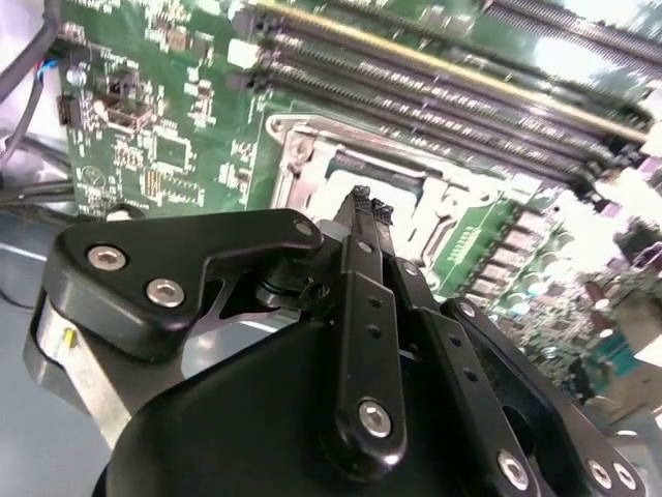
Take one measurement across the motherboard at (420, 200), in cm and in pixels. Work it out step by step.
Physical size ~ 24.9 cm
Endpoints: (77, 200), (615, 200)
Size in the image = 615 - 77 = 538 px
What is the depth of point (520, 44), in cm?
14.0
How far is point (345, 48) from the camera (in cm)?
14.8
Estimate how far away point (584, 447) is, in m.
0.081
